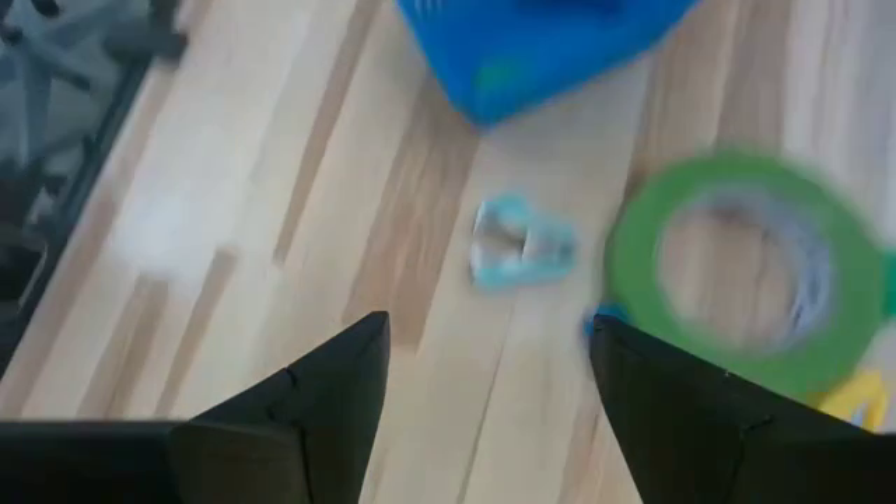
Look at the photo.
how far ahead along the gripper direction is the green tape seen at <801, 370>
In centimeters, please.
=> 7.5 centimeters
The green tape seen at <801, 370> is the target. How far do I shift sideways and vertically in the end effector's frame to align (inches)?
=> right: 5.7 inches, down: 2.5 inches
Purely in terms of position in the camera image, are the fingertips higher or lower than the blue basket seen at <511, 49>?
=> lower
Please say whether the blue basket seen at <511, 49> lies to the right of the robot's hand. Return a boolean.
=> true
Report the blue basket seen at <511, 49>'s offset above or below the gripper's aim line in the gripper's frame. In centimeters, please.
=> up: 7.6 centimeters
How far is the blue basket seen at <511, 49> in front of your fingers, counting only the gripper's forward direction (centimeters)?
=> 21.2 centimeters
